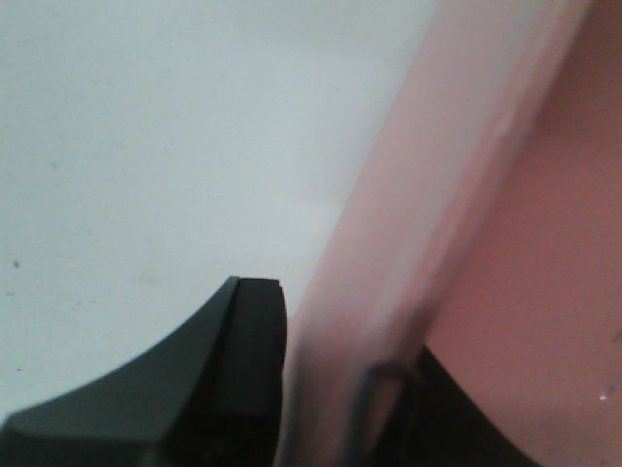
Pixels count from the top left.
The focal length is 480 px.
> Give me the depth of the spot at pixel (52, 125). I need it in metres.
~0.164 m
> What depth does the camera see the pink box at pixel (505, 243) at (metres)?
~0.177 m
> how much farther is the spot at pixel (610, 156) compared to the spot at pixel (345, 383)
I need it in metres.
~0.062 m
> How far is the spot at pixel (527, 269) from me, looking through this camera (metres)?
~0.178 m
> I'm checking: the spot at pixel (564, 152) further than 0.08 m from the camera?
yes
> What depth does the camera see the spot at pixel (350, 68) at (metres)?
~0.181 m
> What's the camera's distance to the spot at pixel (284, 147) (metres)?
~0.184 m
